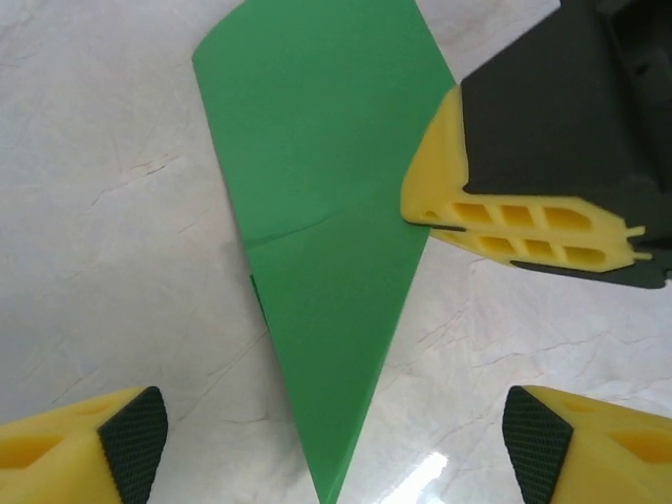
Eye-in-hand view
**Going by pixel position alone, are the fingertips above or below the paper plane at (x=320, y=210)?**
below

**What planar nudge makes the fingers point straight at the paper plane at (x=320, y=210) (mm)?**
4 mm to the left / 17 mm up

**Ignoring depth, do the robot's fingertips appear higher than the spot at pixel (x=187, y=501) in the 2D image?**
yes

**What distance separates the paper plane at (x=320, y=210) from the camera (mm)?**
161 mm

